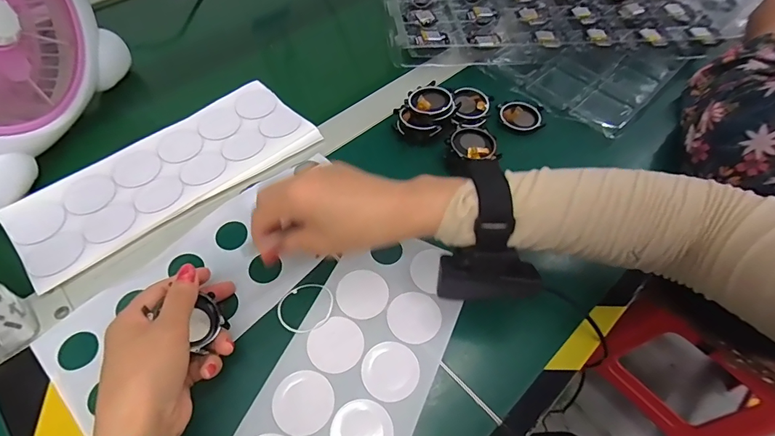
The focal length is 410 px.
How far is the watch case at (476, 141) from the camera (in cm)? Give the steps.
Opposite edges: (447, 143), (497, 143)
Physical span ≈ 4.9 cm
Span in the image = 497 - 447 = 50 px
Depth = focal length · physical span / span in the image = 410 · 4.9 / 50 = 40.2 cm
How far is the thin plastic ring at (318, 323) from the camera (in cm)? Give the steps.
Opposite edges: (276, 307), (333, 307)
Physical span ≈ 4.6 cm
Span in the image = 333 - 276 = 57 px
Depth = focal length · physical span / span in the image = 410 · 4.6 / 57 = 33.1 cm
